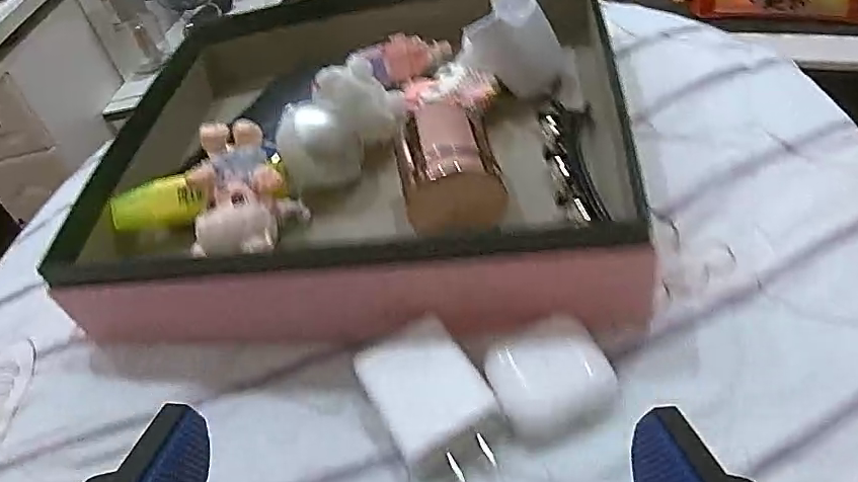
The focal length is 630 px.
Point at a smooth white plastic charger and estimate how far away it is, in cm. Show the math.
Location: (430, 398)
Opposite edges: (379, 414), (470, 360)
Apparent size = sqrt((470 - 379)^2 + (414 - 360)^2) = 106 px
Real size ≈ 4.0 cm
Depth = focal length * real size / apparent size = 630 * 4.0 / 106 = 23.8 cm
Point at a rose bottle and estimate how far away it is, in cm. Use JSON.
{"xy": [450, 165], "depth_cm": 26.1}
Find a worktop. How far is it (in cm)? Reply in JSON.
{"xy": [784, 266], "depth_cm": 23.9}
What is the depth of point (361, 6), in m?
0.40
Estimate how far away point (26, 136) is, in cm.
100.5
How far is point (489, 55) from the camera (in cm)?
32.9
